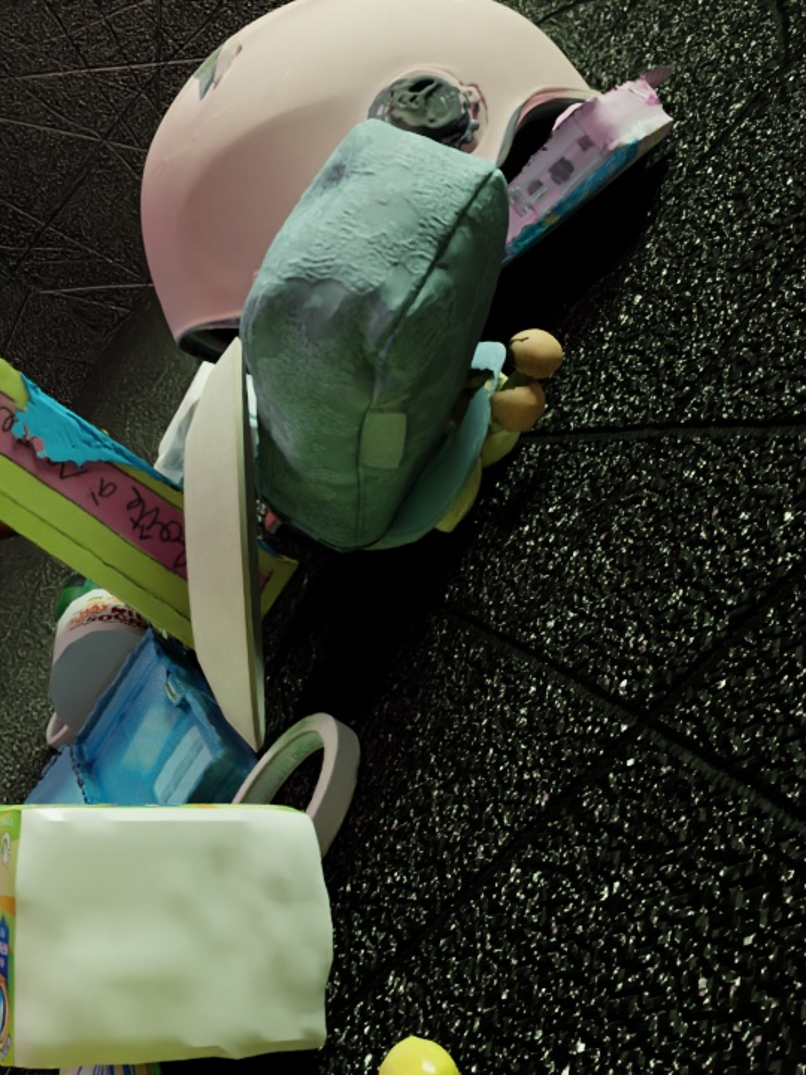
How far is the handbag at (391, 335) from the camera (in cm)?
56.0
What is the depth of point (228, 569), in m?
0.616
